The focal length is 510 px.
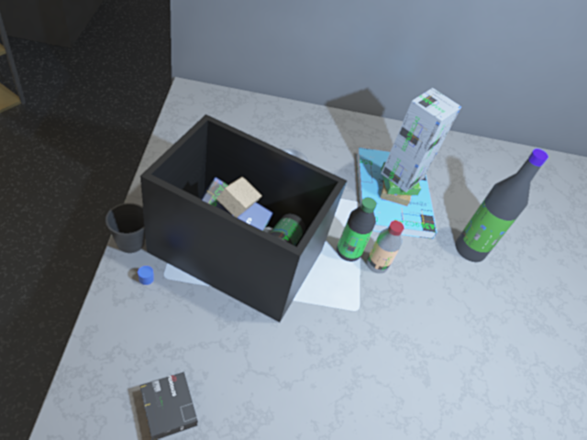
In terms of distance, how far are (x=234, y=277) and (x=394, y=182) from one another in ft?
1.471

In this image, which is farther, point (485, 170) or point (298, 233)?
point (485, 170)

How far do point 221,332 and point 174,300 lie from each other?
10.9 cm

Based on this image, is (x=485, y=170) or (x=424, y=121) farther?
(x=485, y=170)

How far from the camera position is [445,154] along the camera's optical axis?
1.369 metres

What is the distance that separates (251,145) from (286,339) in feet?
1.209

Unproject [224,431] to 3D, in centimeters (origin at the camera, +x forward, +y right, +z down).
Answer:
(82.5, -11.2, 34.2)

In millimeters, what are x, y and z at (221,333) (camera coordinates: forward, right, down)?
(932, -131, 207)

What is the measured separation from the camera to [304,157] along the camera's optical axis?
1.236 metres

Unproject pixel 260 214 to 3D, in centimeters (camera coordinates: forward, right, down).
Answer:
(96.0, -6.1, -1.0)

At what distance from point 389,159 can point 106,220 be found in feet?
1.982

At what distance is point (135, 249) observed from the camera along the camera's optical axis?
3.283 feet

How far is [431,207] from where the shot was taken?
1.196m

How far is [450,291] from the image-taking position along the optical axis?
107.9 cm

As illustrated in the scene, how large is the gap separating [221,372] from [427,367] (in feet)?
1.266

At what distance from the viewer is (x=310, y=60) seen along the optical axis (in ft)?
4.330

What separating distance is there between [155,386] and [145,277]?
0.692 ft

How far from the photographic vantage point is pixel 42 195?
1837 mm

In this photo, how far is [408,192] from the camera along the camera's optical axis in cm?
116.9

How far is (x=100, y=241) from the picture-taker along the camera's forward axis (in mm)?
1756
